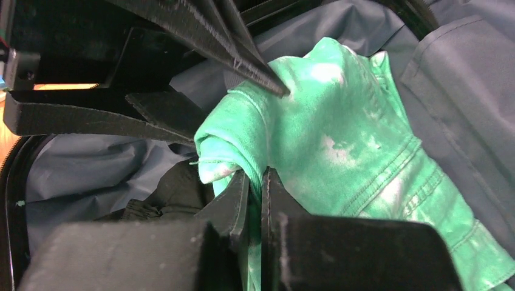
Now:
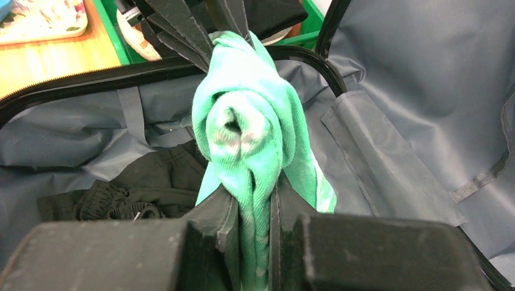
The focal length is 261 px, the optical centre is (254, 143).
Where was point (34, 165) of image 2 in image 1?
[74, 192]
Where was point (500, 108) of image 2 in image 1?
out of view
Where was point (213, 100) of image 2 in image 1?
moved
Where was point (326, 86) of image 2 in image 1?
[401, 26]
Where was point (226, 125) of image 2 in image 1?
moved
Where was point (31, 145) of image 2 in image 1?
[63, 175]
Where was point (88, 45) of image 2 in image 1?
hidden
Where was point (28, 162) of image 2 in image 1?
[67, 192]
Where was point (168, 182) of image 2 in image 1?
[198, 196]
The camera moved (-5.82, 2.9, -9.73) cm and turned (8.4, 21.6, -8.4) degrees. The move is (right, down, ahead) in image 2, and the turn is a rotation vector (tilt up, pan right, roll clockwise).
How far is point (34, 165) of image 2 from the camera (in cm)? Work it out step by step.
In image 1: (74, 192)
Lens distortion: small
With the camera's turn undone = (74, 192) rotated by (-8.4, -21.6, 8.4) degrees = (-165, 217)
Shift in x = -165 − 34 = -199 px
Pixels from centre = -165 − 254 = -419 px
Depth = (focal length × move right − pixels from centre × move ahead) ÷ shift = (261 × (-5.82) − (-419) × (-9.73)) ÷ (-199) = (-1519.02 − 4076.87) ÷ (-199) = -5595.89 ÷ (-199) = 28.1 cm
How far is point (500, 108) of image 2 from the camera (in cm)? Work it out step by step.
In image 1: out of view, so can't triangulate
Depth ≈ 28.2 cm
